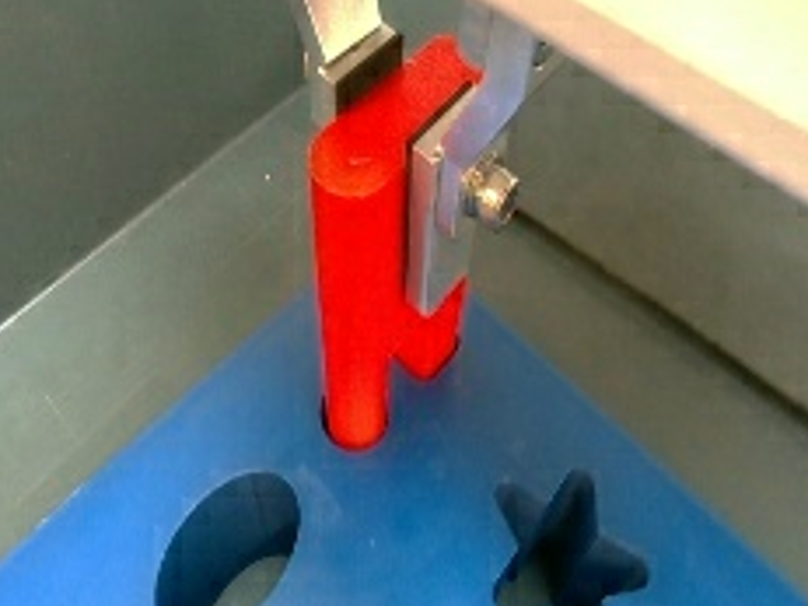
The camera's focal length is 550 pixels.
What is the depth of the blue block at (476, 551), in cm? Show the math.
Real span ≈ 21.6 cm
Edges: (15, 551), (750, 551)
Apparent span = 750 - 15 = 735 px
Distance from the camera = focal length × real span / apparent span = 550 × 21.6 / 735 = 16.2 cm
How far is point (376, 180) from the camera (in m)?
0.120
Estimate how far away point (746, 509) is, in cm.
22.2
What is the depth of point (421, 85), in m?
0.134
